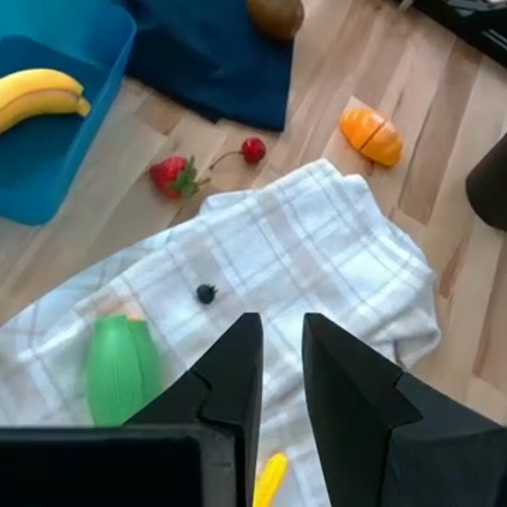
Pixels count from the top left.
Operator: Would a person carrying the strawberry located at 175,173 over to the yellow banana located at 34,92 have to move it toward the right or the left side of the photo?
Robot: left
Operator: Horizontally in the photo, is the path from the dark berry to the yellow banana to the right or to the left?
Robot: left
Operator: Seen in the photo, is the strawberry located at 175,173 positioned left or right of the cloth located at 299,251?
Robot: left
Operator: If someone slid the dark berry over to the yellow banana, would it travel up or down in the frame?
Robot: up
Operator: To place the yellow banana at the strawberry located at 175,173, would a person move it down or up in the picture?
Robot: down
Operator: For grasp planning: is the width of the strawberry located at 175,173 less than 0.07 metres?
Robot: Yes.
